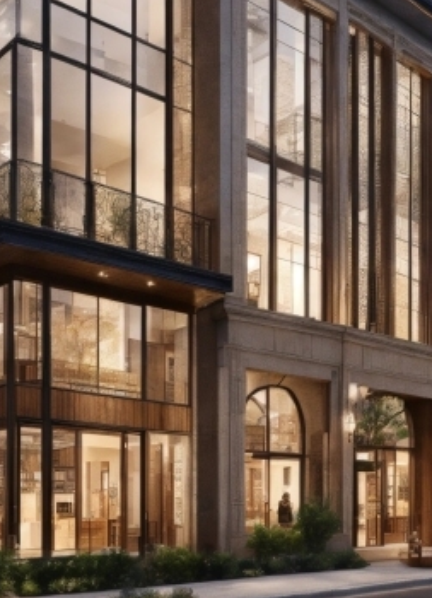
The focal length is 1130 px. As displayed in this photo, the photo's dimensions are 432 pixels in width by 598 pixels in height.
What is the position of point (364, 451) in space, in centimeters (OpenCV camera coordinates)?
(462, 472, 3596)

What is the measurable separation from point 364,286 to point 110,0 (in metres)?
13.1

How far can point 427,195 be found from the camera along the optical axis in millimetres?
39769

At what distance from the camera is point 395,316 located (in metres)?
37.2

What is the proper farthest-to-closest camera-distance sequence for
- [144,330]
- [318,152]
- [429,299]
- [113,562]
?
[429,299] → [318,152] → [144,330] → [113,562]

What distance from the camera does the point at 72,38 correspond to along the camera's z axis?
85.8 feet

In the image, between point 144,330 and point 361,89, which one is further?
point 361,89

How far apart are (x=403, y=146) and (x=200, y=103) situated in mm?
11423

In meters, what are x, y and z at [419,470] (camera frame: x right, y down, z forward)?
(6.74, 5.65, 38.41)

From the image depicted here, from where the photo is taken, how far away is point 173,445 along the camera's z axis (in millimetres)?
28435

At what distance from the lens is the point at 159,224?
28091 millimetres

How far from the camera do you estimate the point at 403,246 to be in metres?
38.1

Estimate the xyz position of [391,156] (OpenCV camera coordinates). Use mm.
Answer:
(5704, -4636, 36632)

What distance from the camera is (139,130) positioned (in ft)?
92.1

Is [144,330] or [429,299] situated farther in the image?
[429,299]

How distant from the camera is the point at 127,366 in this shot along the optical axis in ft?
89.6

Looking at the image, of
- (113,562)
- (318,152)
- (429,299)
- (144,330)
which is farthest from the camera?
(429,299)

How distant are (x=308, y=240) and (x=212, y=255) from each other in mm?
4614

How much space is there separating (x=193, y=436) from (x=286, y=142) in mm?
8709

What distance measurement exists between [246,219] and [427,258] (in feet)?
38.4

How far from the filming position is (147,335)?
2788 centimetres

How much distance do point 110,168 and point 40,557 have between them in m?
9.11
